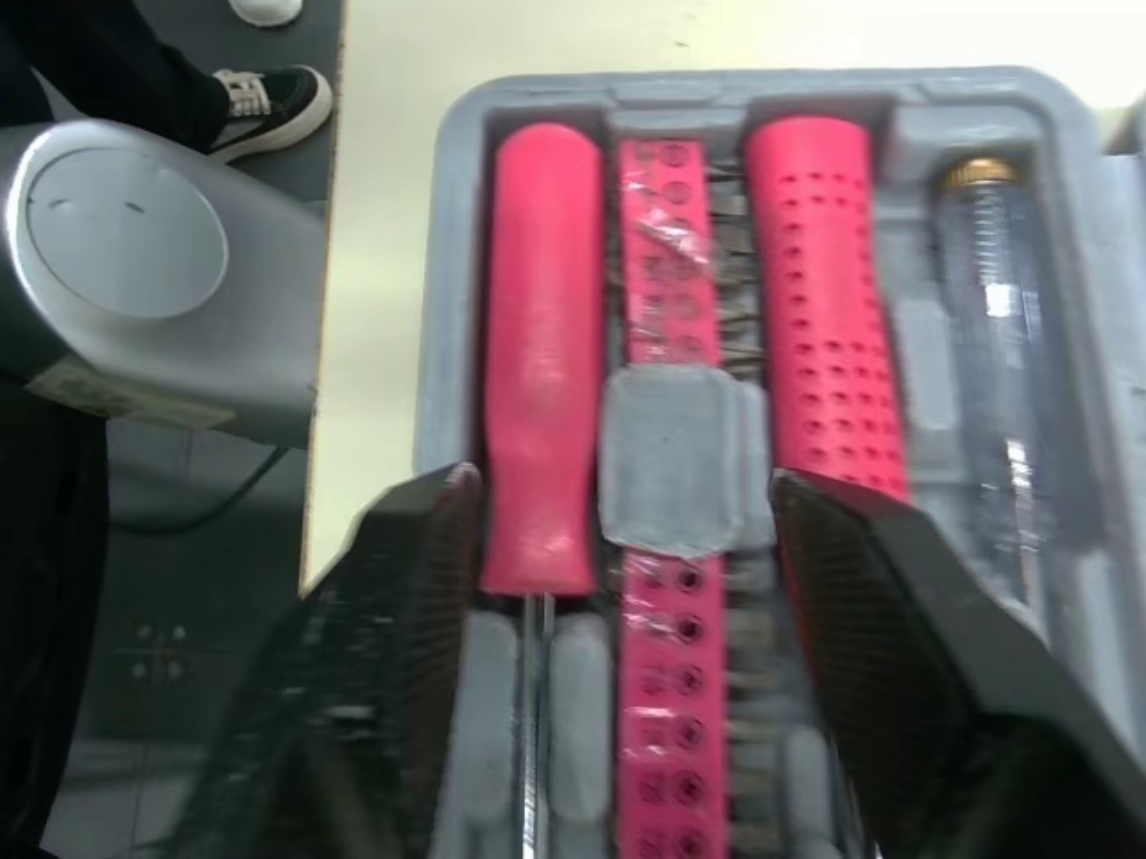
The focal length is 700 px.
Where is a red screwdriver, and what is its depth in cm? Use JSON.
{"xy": [541, 357], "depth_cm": 12.2}
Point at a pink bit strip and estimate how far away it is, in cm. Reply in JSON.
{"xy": [665, 357], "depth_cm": 12.2}
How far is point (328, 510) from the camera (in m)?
0.137
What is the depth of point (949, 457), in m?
0.120
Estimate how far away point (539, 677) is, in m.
0.115
